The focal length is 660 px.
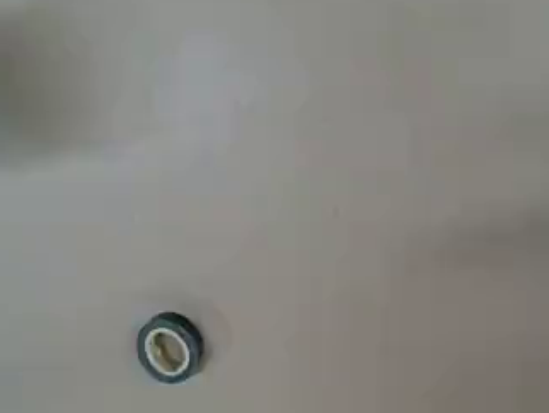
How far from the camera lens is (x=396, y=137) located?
0.504 m

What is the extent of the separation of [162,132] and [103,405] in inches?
9.38

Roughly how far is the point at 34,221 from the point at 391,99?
30.1 cm

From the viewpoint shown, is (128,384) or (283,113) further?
(128,384)

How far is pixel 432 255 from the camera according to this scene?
20.21 inches

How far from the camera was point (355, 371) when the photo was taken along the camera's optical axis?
537 mm

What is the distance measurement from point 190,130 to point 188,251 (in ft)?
0.316

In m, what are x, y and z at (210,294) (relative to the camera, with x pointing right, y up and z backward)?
(-0.051, -0.072, -0.545)

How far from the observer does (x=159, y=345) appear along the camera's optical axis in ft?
1.810

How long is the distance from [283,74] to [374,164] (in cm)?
9.7

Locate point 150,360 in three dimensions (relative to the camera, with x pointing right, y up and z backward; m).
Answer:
(-0.100, -0.126, -0.550)

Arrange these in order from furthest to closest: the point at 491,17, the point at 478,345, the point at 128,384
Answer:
the point at 128,384, the point at 478,345, the point at 491,17

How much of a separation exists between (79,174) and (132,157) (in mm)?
46

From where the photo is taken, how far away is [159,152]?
0.534 m

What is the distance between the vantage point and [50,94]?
539mm

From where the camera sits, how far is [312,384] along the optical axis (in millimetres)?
545

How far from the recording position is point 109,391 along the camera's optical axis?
1.877ft

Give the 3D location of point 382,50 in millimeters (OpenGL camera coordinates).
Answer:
(82, 117, -495)

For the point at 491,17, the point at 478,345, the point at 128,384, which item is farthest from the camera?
the point at 128,384

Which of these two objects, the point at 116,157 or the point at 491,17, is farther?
the point at 116,157

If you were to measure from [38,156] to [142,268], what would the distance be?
120 millimetres

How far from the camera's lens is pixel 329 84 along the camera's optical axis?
0.505m
